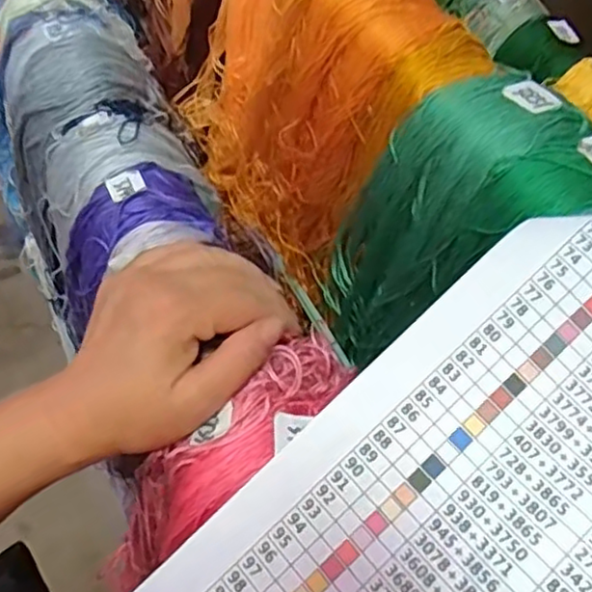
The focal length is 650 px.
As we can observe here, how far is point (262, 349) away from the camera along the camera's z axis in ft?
0.933

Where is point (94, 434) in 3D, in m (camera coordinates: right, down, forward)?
(-0.083, 0.057, 0.269)

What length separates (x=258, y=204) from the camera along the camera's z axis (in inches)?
21.58

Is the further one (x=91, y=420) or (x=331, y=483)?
(x=91, y=420)

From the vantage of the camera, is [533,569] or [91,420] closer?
[533,569]

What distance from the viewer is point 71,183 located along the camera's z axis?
0.383 metres

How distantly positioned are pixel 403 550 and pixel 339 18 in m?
0.306

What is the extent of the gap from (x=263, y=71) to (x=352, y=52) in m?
0.117

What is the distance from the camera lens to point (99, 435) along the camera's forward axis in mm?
269

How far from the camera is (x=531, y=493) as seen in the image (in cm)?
23.0

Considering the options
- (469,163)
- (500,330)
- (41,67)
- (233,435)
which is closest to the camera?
(500,330)

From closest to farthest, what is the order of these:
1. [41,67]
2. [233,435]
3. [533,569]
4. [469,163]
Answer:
[533,569] → [233,435] → [469,163] → [41,67]

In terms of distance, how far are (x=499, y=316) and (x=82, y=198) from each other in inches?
9.86

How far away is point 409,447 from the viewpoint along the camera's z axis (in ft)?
0.786

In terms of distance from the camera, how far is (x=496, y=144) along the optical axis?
31.2cm

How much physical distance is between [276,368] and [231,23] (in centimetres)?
33.9

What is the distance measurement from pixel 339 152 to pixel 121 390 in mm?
235

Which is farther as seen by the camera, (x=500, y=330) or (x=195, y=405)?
(x=195, y=405)

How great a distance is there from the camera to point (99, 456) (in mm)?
279

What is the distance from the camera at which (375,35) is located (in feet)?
1.231

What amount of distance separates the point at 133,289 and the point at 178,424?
62 mm

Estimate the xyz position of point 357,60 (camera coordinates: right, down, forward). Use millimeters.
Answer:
(37, -142, 385)

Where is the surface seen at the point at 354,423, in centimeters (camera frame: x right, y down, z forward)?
(2.1, 4.7, 24.2)
